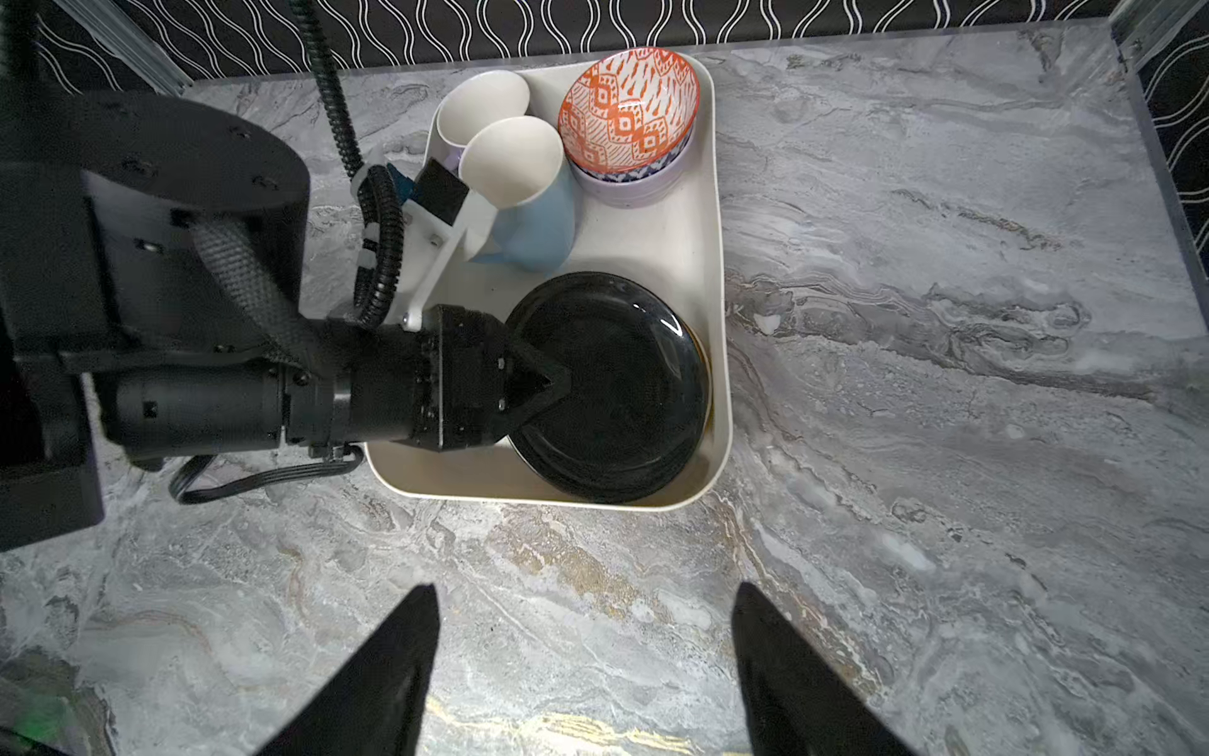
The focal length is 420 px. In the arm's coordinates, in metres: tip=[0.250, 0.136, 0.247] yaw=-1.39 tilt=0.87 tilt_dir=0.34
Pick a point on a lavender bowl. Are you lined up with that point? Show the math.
Lavender bowl: at (628, 187)
Going straight down, the gripper lands at: (638, 567)
Offset right in the picture ≈ 0.010 m, ignoring height (the point only appears left of the landing spot because of the viewpoint)
Offset up in the picture ≈ 0.270 m
Picture right, in the arm's axes = (cos(yaw), sin(yaw)) = (cos(-1.39), sin(-1.39)) = (0.180, -0.984)
Picture up, in the arm's axes = (-sin(yaw), cos(yaw)) = (0.984, 0.180)
Move = offset right × picture right + offset up × picture up = 0.010 × (0.180, -0.984) + 0.270 × (0.984, 0.180) = (0.267, 0.039) m
New position = tip + move = (0.250, 0.136) + (0.267, 0.039) = (0.517, 0.175) m
Length of the move = √(0.267² + 0.039²) = 0.270 m
Lined up (within 0.02 m)? 0.270 ≥ 0.02, so no
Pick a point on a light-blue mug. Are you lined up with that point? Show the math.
Light-blue mug: at (536, 228)
Going straight down, the gripper lands at: (638, 567)
Offset right in the picture ≈ -0.064 m
Offset up in the picture ≈ 0.234 m
Picture right, in the arm's axes = (cos(yaw), sin(yaw)) = (cos(-1.39), sin(-1.39)) = (0.180, -0.984)
Picture up, in the arm's axes = (-sin(yaw), cos(yaw)) = (0.984, 0.180)
Move = offset right × picture right + offset up × picture up = -0.064 × (0.180, -0.984) + 0.234 × (0.984, 0.180) = (0.219, 0.105) m
New position = tip + move = (0.250, 0.136) + (0.219, 0.105) = (0.469, 0.241) m
Length of the move = √(0.219² + 0.105²) = 0.243 m
Lined up (within 0.02 m)? 0.243 ≥ 0.02, so no
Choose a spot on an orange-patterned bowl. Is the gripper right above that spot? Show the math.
Orange-patterned bowl: at (628, 108)
Going straight down, the gripper lands at: (638, 567)
Offset right in the picture ≈ 0.013 m, ignoring height (the point only appears left of the landing spot because of the viewpoint)
Offset up in the picture ≈ 0.361 m
Picture right, in the arm's axes = (cos(yaw), sin(yaw)) = (cos(-1.39), sin(-1.39)) = (0.180, -0.984)
Picture up, in the arm's axes = (-sin(yaw), cos(yaw)) = (0.984, 0.180)
Move = offset right × picture right + offset up × picture up = 0.013 × (0.180, -0.984) + 0.361 × (0.984, 0.180) = (0.358, 0.052) m
New position = tip + move = (0.250, 0.136) + (0.358, 0.052) = (0.608, 0.188) m
Length of the move = √(0.358² + 0.052²) = 0.362 m
Lined up (within 0.02 m)? 0.362 ≥ 0.02, so no
